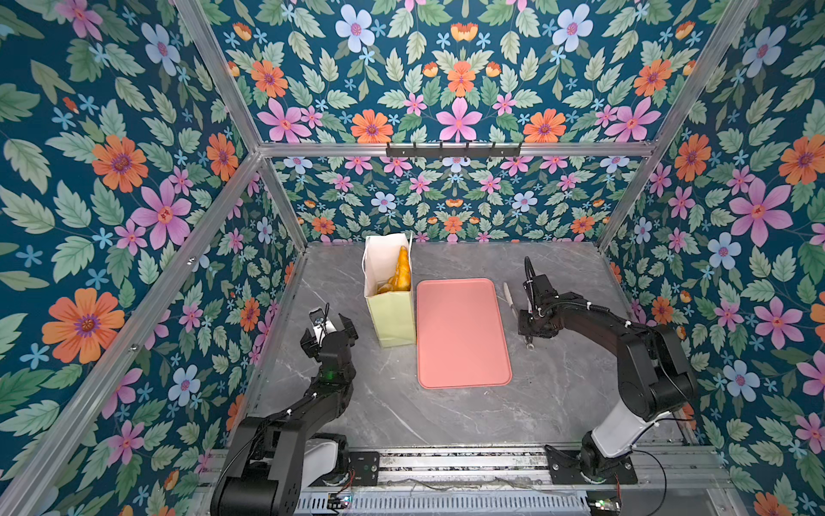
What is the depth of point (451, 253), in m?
1.21
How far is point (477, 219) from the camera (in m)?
1.18
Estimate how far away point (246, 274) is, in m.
0.95
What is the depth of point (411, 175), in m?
1.04
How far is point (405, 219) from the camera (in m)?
1.18
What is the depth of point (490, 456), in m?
0.79
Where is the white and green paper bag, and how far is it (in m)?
(392, 314), 0.834 m
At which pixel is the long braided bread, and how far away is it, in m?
(401, 281), 0.893 m
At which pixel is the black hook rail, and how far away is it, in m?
(414, 152), 0.940 m
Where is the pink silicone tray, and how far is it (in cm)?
(462, 339), 97.2 cm
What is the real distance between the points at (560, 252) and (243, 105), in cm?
113.1
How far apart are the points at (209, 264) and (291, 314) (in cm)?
31.8
